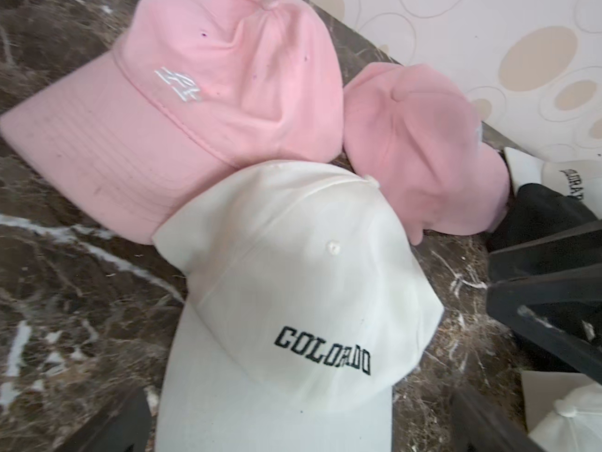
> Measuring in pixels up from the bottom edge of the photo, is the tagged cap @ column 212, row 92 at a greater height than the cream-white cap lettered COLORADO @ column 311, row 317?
yes
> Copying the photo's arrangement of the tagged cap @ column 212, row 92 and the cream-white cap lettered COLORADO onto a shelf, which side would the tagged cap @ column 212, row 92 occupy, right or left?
left
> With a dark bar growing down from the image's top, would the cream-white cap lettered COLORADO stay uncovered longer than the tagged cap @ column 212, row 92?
yes
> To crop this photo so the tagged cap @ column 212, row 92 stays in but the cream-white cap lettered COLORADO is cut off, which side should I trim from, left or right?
right
